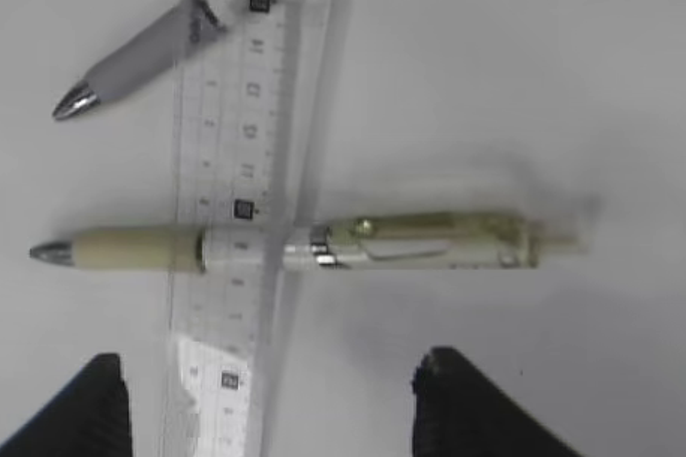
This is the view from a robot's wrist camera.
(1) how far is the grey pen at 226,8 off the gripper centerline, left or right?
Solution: Left 0.8 cm.
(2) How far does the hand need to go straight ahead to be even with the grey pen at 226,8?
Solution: 9.5 cm.
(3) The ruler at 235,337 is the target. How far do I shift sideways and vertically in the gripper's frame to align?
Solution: Left 0.7 cm, down 4.4 cm.
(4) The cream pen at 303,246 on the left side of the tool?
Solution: No.
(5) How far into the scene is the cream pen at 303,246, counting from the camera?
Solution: 19.6 cm.
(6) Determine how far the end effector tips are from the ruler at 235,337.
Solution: 8.8 cm.
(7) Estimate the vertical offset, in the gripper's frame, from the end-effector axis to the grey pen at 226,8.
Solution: Up 4.4 cm.
